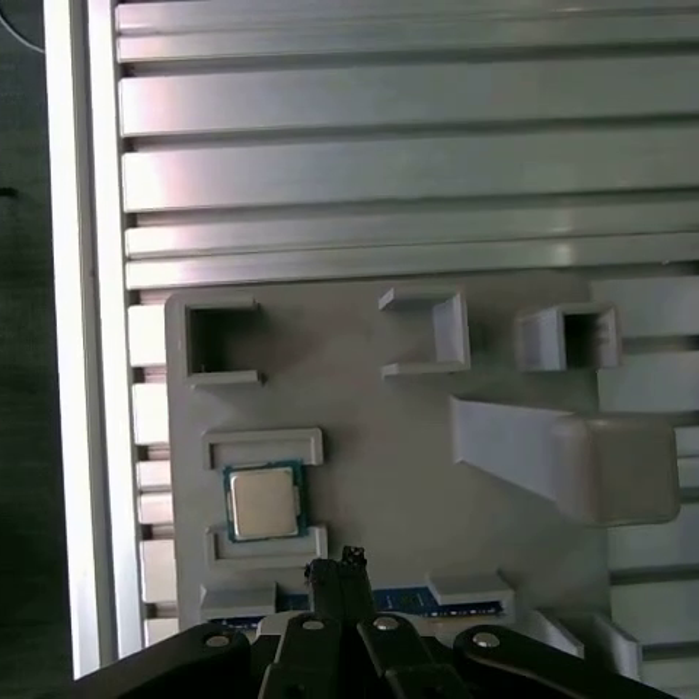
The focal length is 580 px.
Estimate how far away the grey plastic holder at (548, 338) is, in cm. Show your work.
Physical span ≈ 4.9 cm
Opposite edges: (515, 340), (620, 333)
Span in the image = sqrt((620 - 515)^2 + (340 - 333)^2) = 105 px
Distance from the camera = focal length * physical span / span in the image = 580 * 4.9 / 105 = 27.1 cm
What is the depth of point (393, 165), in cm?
30.1
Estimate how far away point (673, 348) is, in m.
0.304
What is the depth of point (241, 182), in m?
0.300
